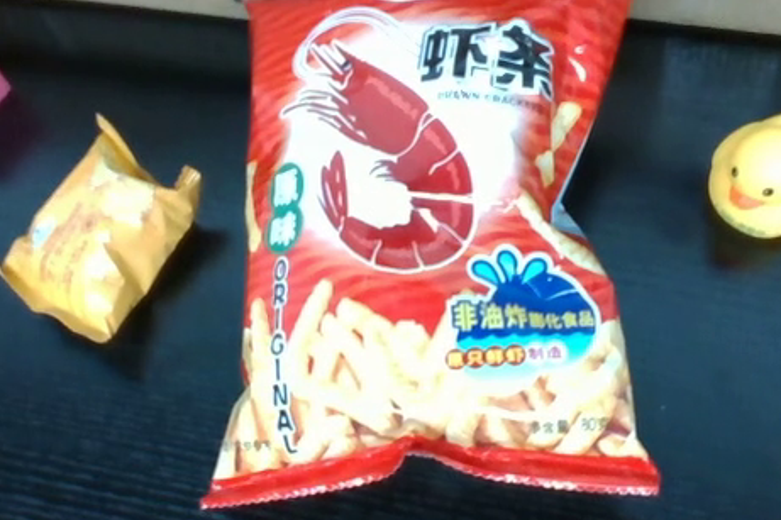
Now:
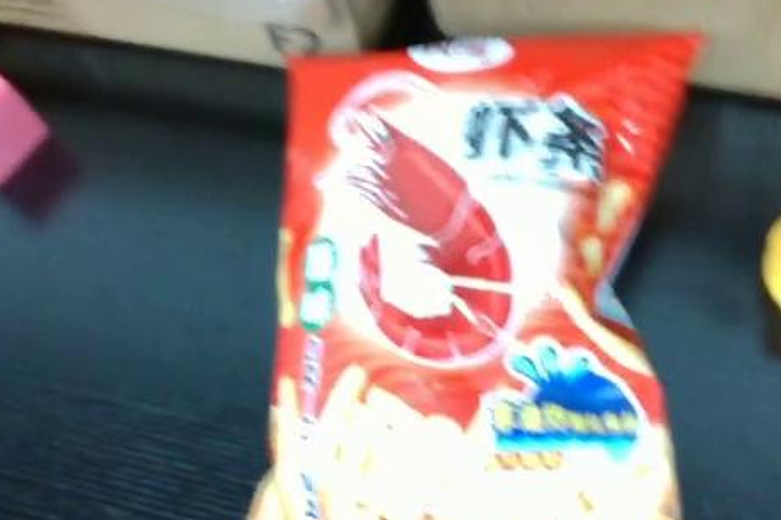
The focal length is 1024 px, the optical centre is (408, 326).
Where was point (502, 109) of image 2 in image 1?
[457, 32]
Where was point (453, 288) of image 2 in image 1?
[414, 200]
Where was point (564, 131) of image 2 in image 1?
[517, 50]
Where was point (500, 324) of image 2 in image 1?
[461, 232]
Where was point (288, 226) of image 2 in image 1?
[255, 158]
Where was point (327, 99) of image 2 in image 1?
[288, 36]
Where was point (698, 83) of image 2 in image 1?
[642, 17]
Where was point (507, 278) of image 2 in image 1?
[467, 189]
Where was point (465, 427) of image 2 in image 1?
[430, 330]
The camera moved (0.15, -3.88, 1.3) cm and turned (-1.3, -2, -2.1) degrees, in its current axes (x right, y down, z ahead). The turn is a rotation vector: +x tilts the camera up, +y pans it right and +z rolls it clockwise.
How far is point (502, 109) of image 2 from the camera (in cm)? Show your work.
Same point in image 1: (457, 32)
Lens distortion: small
With the camera's turn undone = (457, 32) rotated by (1.3, 2, 2.1) degrees = (505, 9)
Parallax in y = 9 - 109 = -100 px
Pixels from centre = 9 - 326 = -317 px
Depth = (focal length * move down - pixels from centre * move ahead) / parallax = (1024 * (-3.88) - (-317) * 1.3) / (-100) = (-3973.12 - (-412.1)) / (-100) = -3561.02 / (-100) = 35.6 cm
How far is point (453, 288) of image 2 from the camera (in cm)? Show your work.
Same point in image 1: (414, 200)
Lens distortion: small
With the camera's turn undone = (414, 200) rotated by (1.3, 2, 2.1) degrees = (455, 177)
Parallax in y = 177 - 288 = -111 px
Pixels from centre = 177 - 326 = -149 px
Depth = (focal length * move down - pixels from centre * move ahead) / parallax = (1024 * (-3.88) - (-149) * 1.3) / (-111) = (-3973.12 - (-193.7)) / (-111) = -3779.42 / (-111) = 34.0 cm
